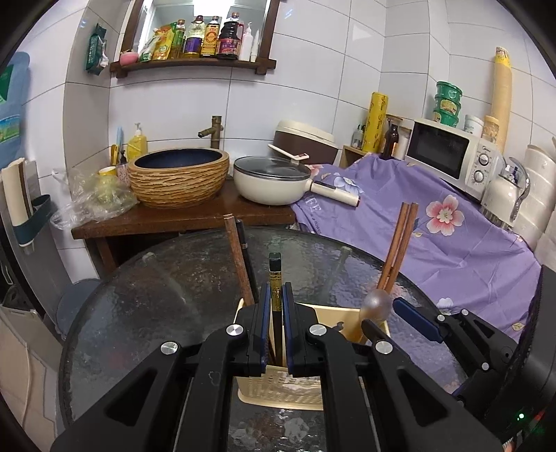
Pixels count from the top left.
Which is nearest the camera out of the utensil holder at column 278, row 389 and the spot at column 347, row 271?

Looking at the utensil holder at column 278, row 389 and the spot at column 347, row 271, the camera sits closer to the utensil holder at column 278, row 389.

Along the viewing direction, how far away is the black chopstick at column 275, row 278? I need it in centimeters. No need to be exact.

The depth of the black chopstick at column 275, row 278 is 12 cm.

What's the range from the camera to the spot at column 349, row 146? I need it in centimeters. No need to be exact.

From the lens, the spot at column 349, row 146 is about 117 cm away.

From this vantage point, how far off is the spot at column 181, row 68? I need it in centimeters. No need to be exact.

The spot at column 181, row 68 appears at a camera distance of 67 cm.

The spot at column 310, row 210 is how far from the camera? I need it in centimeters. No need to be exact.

The distance between the lens and the spot at column 310, row 210 is 75 cm.

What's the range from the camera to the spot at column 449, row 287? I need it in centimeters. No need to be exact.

From where the picture was taken, the spot at column 449, row 287 is about 50 cm away.

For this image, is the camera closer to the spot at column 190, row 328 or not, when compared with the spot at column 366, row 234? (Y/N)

Y

